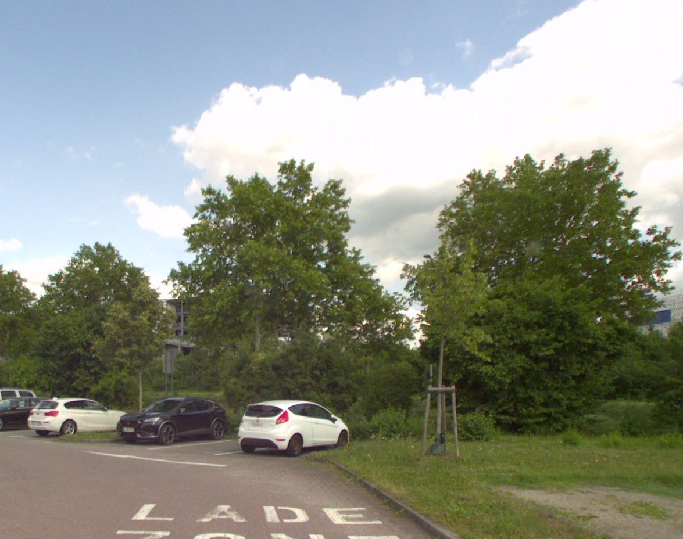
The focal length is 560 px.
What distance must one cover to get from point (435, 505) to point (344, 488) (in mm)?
2300

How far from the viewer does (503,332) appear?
20174 mm

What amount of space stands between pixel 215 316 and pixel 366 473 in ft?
78.4

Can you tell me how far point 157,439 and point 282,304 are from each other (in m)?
17.6

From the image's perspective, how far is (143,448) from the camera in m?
14.8

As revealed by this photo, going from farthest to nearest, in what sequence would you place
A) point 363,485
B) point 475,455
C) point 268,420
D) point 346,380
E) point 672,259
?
point 672,259, point 346,380, point 268,420, point 475,455, point 363,485

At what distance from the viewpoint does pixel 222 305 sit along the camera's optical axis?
32.1 meters

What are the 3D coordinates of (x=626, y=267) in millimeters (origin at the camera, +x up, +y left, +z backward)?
(-267, -12282, -30126)

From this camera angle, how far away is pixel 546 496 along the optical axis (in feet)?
24.3

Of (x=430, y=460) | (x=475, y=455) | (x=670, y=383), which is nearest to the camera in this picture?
(x=430, y=460)

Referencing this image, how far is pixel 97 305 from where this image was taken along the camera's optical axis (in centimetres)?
3960

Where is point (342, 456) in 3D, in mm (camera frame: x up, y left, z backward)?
(-4060, 2, -12399)

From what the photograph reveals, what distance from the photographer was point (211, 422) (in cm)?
1841

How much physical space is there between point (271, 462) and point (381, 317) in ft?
124

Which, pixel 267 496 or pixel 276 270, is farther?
pixel 276 270

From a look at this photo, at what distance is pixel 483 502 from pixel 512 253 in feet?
71.1

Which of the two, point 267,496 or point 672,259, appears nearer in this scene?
point 267,496

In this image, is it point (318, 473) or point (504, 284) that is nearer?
point (318, 473)

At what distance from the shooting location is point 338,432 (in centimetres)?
1613

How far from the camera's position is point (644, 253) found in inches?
1113

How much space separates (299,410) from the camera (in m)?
15.0

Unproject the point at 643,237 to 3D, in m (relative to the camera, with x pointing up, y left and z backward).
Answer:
(0.97, -12.65, -29.81)

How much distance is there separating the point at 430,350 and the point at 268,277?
58.3 ft
